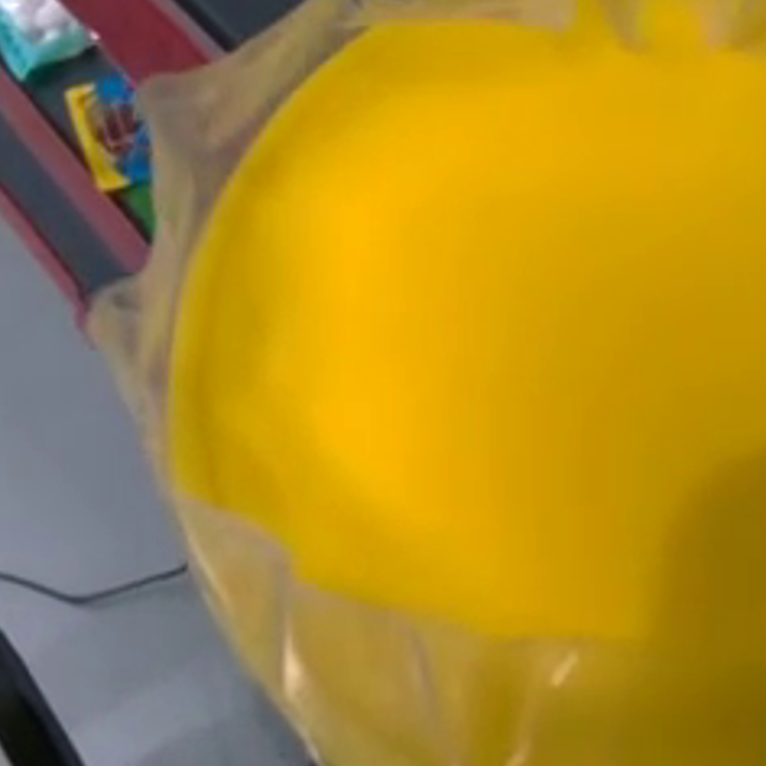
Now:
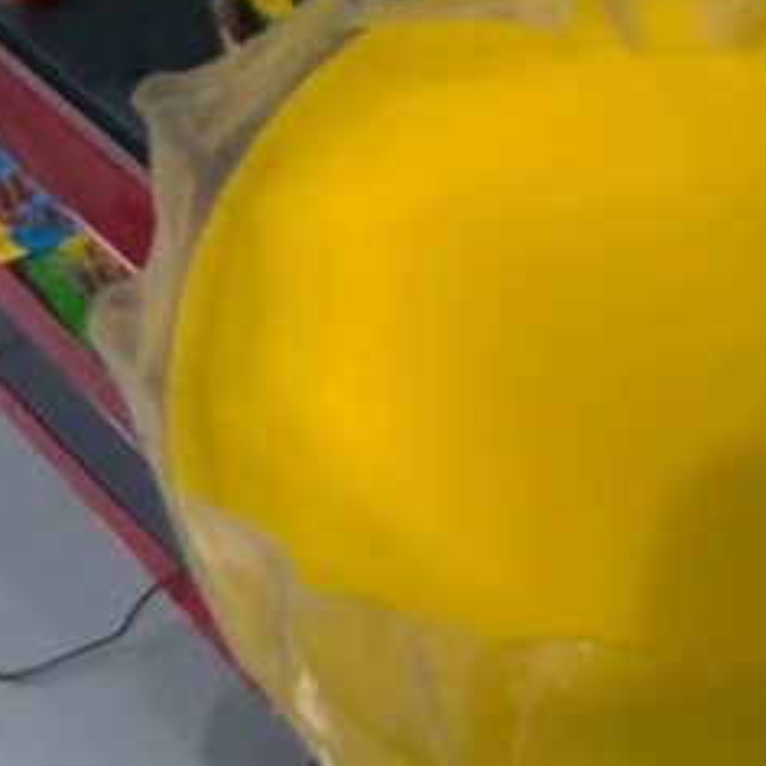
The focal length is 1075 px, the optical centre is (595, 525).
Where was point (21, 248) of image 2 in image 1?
[124, 178]
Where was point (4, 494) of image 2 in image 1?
[87, 421]
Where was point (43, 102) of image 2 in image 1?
[170, 24]
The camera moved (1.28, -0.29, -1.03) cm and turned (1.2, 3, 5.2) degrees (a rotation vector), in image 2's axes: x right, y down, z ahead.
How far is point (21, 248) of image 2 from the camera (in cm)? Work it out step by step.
In image 1: (124, 178)
Lens distortion: small
With the camera's turn undone = (124, 178) rotated by (-1.2, -3, -5.2) degrees = (29, 242)
Disparity in x = 29 − 21 = 8 px, too small to triangulate
Estimated depth ≈ 89.9 cm
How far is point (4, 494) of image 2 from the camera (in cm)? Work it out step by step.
In image 1: (87, 421)
Lens distortion: small
With the camera's turn undone = (87, 421) rotated by (-1.2, -3, -5.2) degrees = (11, 491)
Disparity in x = 11 − 4 = 7 px, too small to triangulate
Estimated depth ≈ 134.4 cm
